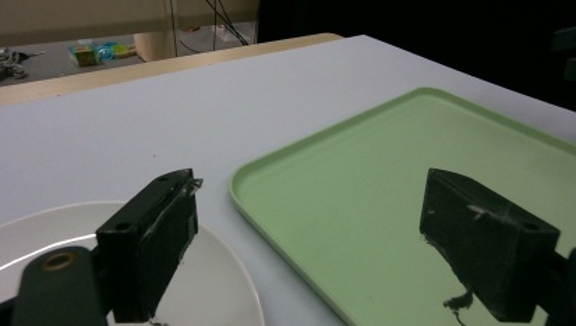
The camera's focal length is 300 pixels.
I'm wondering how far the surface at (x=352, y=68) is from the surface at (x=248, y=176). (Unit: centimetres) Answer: Close to 34.8 centimetres.
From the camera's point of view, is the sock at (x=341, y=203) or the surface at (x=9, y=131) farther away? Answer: I can't tell, because I don't see any sock.
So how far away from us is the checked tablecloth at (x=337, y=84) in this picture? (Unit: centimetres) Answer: I'd need a view that shows the checked tablecloth, and this one doesn't.
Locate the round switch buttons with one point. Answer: I don't see any round switch buttons in this image.
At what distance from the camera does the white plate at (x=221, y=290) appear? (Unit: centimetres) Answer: Its depth is about 18.0 centimetres.
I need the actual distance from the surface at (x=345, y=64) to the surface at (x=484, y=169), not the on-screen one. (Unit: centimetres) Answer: Roughly 29.5 centimetres in a straight line.
